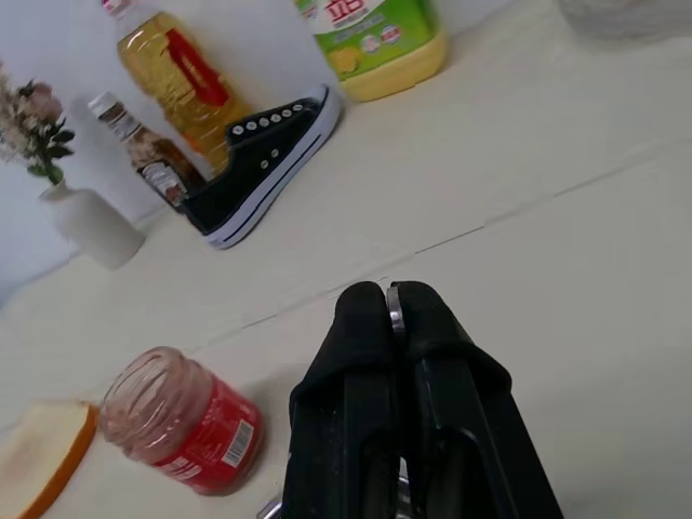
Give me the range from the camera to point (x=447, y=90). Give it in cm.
About 45.9 cm.
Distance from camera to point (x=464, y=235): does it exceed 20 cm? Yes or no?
yes
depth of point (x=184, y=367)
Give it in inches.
About 8.7 in from the camera.
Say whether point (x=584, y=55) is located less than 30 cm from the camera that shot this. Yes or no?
no
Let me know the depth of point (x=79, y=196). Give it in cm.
Approximately 59.9 cm.
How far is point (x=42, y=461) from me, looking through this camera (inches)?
About 13.9 in.
